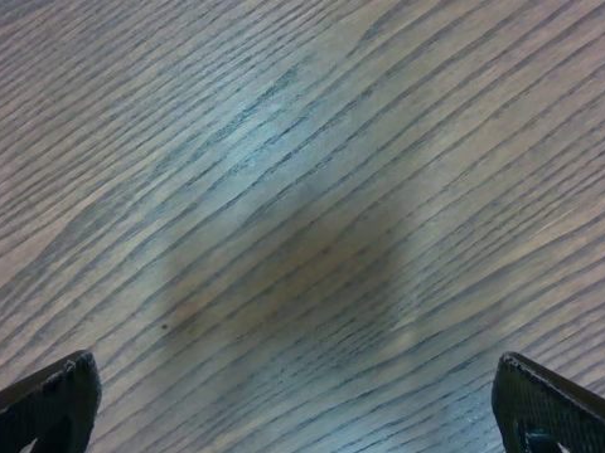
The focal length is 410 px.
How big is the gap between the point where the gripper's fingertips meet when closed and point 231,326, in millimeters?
89

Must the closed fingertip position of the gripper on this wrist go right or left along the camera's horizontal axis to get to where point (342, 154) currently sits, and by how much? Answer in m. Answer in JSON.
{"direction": "right", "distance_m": 0.019}

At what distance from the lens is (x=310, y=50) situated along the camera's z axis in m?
0.17

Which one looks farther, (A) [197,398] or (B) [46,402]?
(A) [197,398]

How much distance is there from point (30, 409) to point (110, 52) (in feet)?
0.49

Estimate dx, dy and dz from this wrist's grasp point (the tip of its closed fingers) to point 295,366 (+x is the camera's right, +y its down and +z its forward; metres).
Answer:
(-0.001, 0.028, 0.086)

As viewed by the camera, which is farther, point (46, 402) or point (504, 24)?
point (504, 24)

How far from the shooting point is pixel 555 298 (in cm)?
18.0

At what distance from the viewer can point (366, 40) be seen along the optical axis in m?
0.17

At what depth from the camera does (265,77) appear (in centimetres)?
17.2

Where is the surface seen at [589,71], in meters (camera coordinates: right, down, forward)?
(0.121, -0.066, 0.174)

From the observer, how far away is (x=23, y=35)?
169mm

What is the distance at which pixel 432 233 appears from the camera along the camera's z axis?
17.7cm

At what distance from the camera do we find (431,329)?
0.18 metres

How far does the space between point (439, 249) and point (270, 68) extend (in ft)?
0.35

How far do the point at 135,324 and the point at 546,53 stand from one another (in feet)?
0.69

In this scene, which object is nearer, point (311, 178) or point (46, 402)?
point (46, 402)

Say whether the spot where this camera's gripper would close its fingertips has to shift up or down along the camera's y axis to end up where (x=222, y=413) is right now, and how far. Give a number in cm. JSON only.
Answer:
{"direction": "down", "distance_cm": 4.9}

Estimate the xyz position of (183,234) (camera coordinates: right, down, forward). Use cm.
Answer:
(-5.2, 0.4, 17.6)

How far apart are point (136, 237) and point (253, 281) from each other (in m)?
0.05

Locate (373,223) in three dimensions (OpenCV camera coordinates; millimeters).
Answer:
(30, -1, 177)

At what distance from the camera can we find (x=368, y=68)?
0.17 metres

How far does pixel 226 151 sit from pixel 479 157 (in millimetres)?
108

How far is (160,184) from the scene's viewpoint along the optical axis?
17.4 cm

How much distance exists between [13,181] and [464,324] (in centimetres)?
20.6
